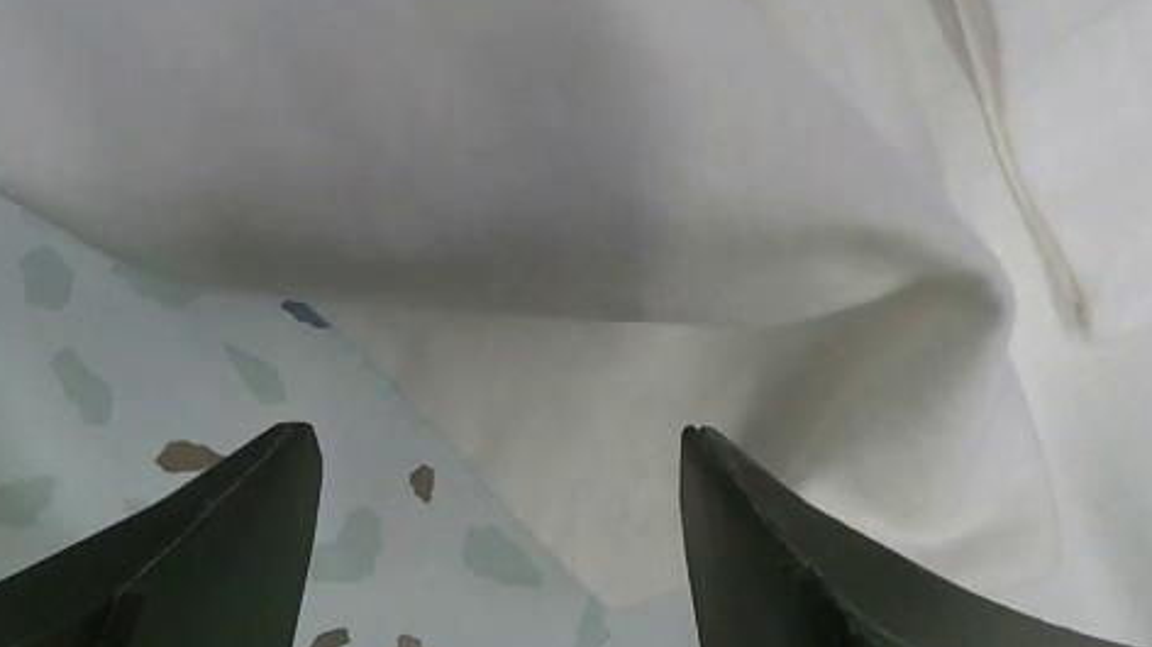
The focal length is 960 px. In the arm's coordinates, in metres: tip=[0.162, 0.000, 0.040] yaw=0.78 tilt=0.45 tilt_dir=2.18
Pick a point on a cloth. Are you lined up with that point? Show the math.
Cloth: pixel (621, 50)
Where the gripper would land: (487, 349)
Offset right in the picture ≈ 0.021 m
Offset up in the picture ≈ 0.057 m
Picture right, in the arm's axes = (cos(yaw), sin(yaw)) = (cos(0.78), sin(0.78)) = (0.711, 0.703)
Picture up, in the arm's axes = (-sin(yaw), cos(yaw)) = (-0.703, 0.711)
Move = offset right × picture right + offset up × picture up = 0.021 × (0.711, 0.703) + 0.057 × (-0.703, 0.711) = (-0.025, 0.055) m
Goal = tip + move = (0.162, 0.000) + (-0.025, 0.055) = (0.137, 0.055) m
Length of the move = √((-0.025)² + 0.055²) = 0.060 m
Lined up (within 0.02 m)? 0.060 ≥ 0.02, so no
